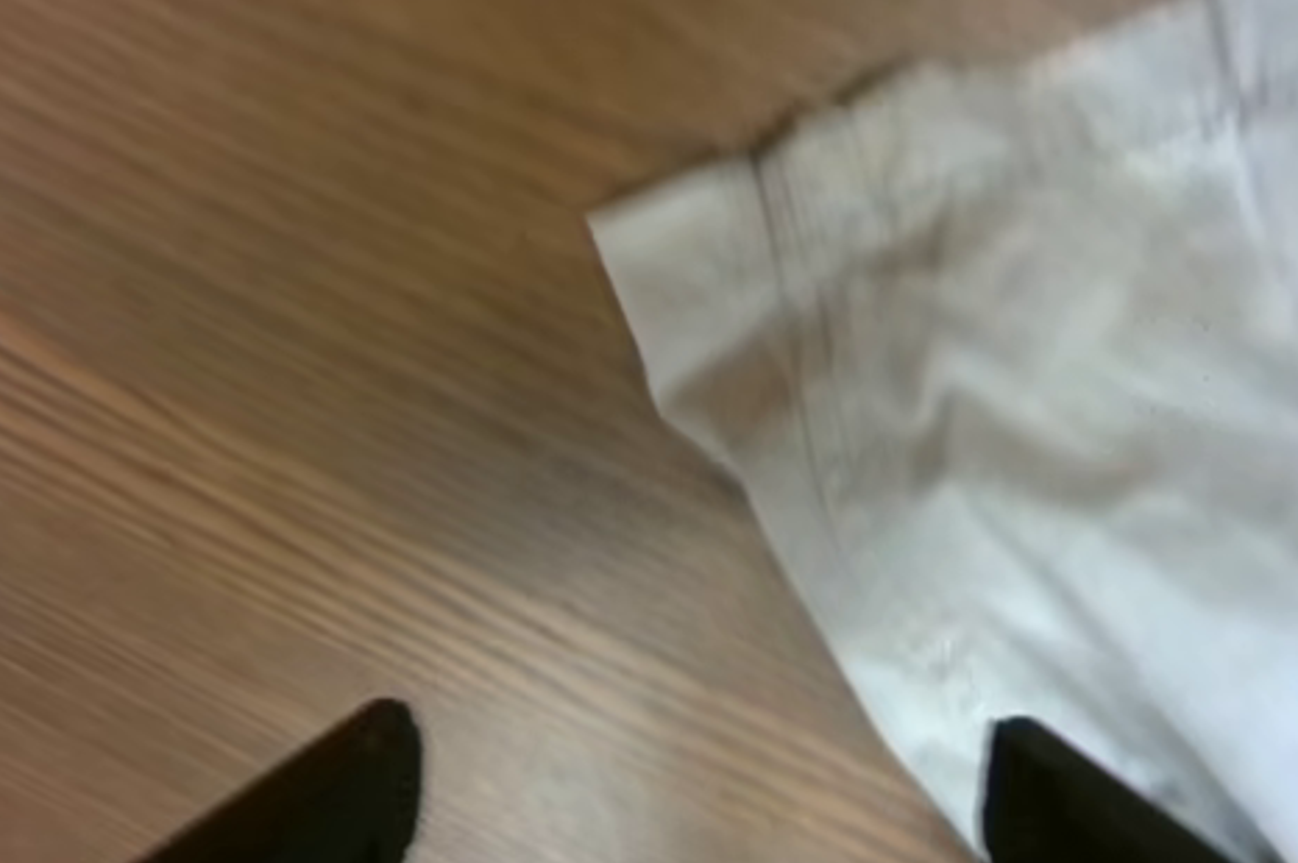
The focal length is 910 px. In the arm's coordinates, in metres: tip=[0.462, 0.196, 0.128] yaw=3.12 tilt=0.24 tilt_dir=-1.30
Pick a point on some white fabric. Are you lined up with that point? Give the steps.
White fabric: pixel (1115, 335)
Where the gripper would land: (742, 447)
Offset right in the picture ≈ 0.087 m
Offset up in the picture ≈ 0.030 m
Picture right, in the arm's axes = (cos(yaw), sin(yaw)) = (cos(3.12), sin(3.12)) = (-1.000, 0.022)
Picture up, in the arm's axes = (-sin(yaw), cos(yaw)) = (-0.022, -1.000)
Move = offset right × picture right + offset up × picture up = 0.087 × (-1.000, 0.022) + 0.030 × (-0.022, -1.000) = (-0.088, -0.028) m
New position = tip + move = (0.462, 0.196) + (-0.088, -0.028) = (0.374, 0.168) m
Length of the move = √((-0.088)² + (-0.028)²) = 0.092 m
Lined up (within 0.02 m)? 0.092 ≥ 0.02, so no
